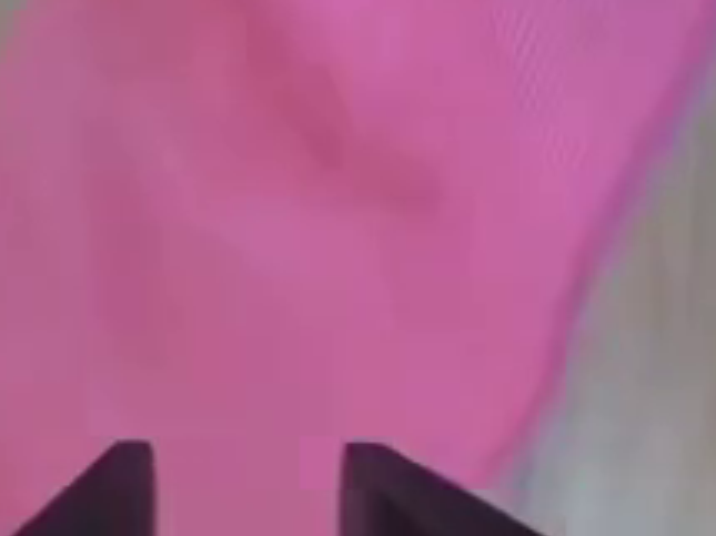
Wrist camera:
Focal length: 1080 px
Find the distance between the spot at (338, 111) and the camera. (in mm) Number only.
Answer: 277
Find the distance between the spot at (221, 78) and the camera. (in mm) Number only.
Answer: 273
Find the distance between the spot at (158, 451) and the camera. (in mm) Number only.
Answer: 249
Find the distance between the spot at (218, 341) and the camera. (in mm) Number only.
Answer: 258
